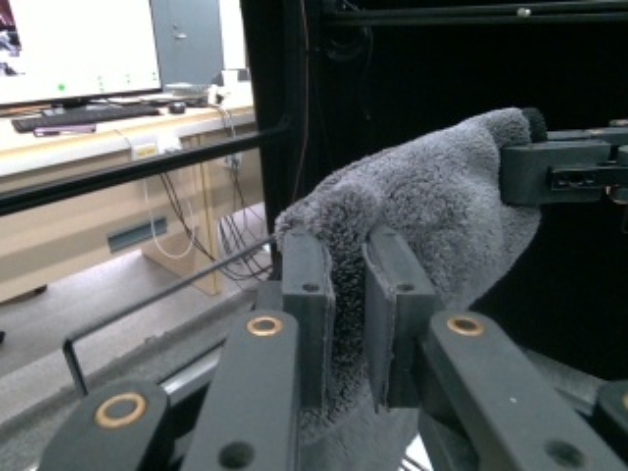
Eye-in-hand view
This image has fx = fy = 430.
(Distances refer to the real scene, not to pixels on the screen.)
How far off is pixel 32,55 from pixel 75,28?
Roughly 0.17 meters

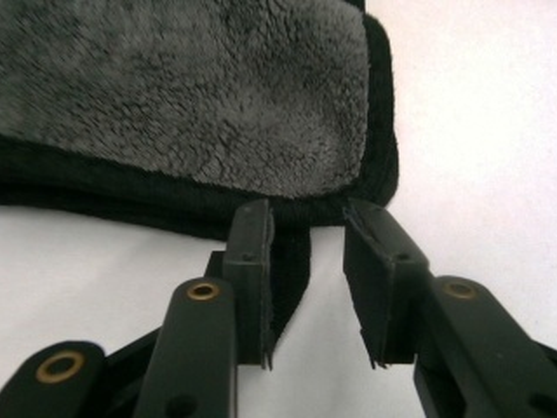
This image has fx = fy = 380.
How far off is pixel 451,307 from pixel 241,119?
Roughly 0.09 meters

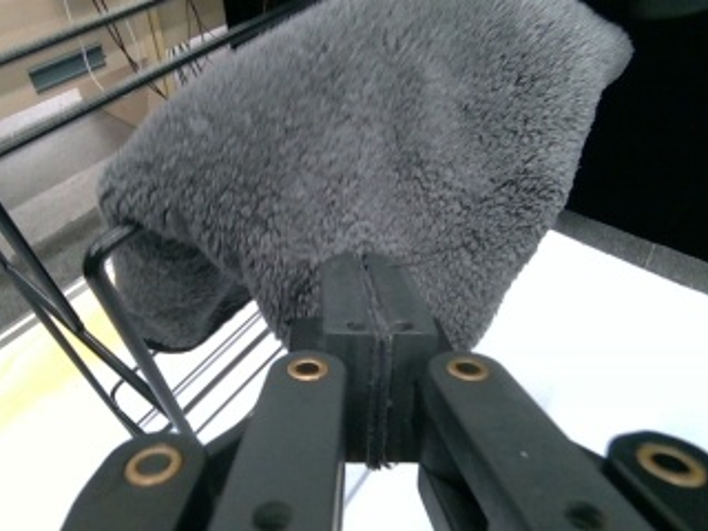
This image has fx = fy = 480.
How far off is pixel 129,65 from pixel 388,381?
Roughly 1.56 meters

